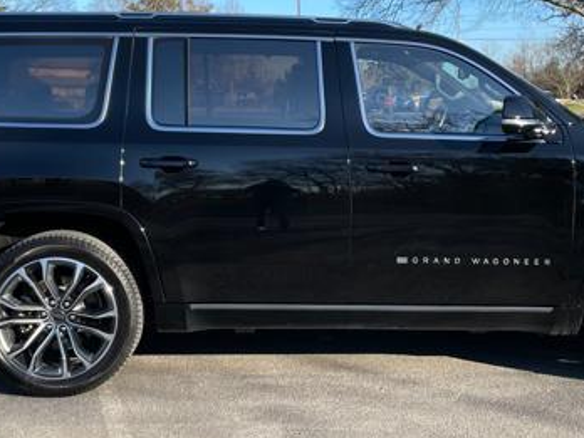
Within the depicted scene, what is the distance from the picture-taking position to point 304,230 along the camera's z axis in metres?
4.13

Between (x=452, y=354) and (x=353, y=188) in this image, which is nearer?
(x=353, y=188)

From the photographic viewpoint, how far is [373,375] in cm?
451

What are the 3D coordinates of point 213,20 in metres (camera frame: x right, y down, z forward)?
(-0.42, -1.06, 4.28)

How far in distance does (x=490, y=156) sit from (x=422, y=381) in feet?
4.18

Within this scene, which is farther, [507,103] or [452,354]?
[452,354]

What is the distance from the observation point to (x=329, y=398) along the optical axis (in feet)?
13.8

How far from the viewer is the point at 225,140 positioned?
411 centimetres

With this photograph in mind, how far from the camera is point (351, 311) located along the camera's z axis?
166 inches

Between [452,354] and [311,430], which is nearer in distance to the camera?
[311,430]

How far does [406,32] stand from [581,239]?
142 cm

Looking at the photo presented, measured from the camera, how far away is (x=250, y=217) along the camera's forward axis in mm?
4113

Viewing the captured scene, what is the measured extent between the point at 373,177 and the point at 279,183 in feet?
1.57

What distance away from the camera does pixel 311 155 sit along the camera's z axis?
4088 mm

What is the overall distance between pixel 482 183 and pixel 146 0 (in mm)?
35526

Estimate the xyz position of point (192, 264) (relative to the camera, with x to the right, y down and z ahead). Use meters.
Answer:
(-0.51, 0.23, 4.19)

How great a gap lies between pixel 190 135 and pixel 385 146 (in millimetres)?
999

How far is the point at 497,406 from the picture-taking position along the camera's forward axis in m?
4.04

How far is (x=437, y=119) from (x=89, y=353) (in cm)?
220

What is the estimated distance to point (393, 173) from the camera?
4065mm

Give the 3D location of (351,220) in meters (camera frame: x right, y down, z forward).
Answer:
(0.31, 0.01, 4.11)
